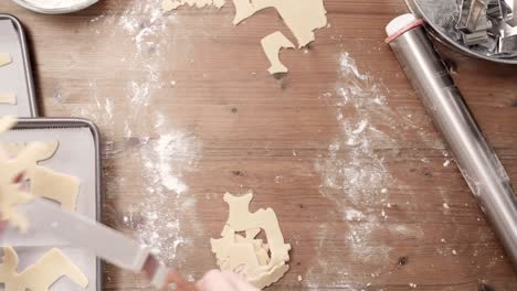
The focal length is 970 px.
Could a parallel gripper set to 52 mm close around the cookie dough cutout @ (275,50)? yes
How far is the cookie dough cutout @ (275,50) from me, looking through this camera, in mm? Around 1261 mm.
